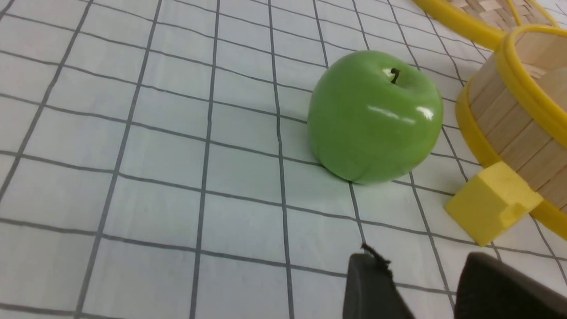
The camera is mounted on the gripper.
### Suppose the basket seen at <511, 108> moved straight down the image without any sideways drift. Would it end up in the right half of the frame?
yes

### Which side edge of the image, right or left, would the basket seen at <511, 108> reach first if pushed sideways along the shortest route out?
right

